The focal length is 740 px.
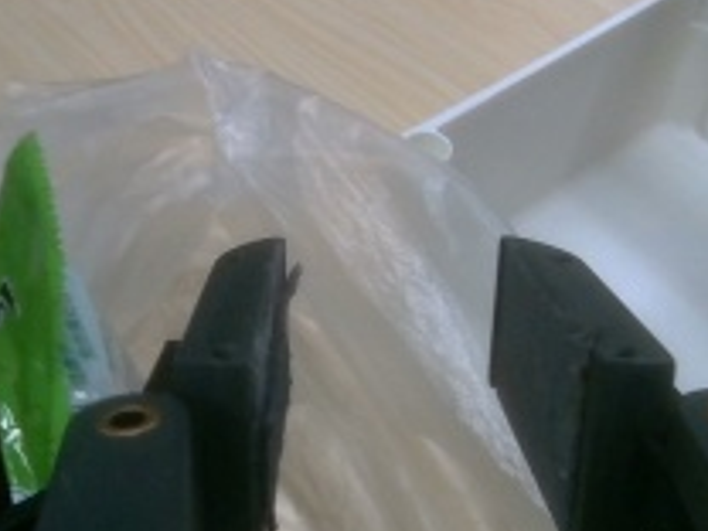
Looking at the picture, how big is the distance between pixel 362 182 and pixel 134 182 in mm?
81

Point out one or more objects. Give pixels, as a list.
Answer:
- film (379, 403)

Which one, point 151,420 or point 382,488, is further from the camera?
point 382,488

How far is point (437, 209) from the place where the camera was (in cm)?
19.0

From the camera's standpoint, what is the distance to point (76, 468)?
0.062 meters

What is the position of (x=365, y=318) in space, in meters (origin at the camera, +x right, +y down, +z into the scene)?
(0.003, 0.013, 0.191)

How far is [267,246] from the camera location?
105 millimetres

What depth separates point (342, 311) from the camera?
0.197m

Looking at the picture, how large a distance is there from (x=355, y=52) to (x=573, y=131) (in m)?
0.147

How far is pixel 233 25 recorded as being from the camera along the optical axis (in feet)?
1.425

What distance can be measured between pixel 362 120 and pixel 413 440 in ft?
0.384

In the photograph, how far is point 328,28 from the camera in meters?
0.429

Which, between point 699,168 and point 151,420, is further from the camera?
point 699,168

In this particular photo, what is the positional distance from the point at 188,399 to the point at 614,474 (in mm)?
44

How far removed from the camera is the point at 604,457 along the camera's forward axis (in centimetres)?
7.7

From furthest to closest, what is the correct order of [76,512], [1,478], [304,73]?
[304,73], [1,478], [76,512]

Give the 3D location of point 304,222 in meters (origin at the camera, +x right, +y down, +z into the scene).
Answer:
(-0.014, -0.012, 0.202)

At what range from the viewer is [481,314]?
0.575 ft
